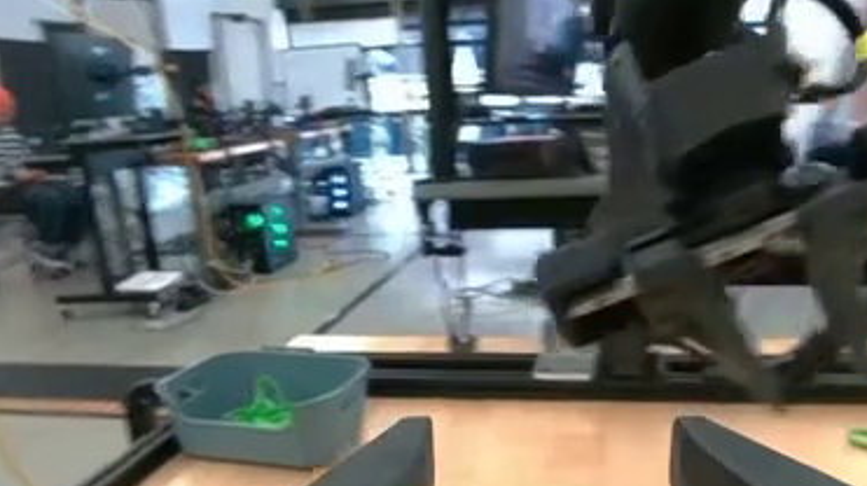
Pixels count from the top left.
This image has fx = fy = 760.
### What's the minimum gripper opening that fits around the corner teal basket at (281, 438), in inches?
6.4

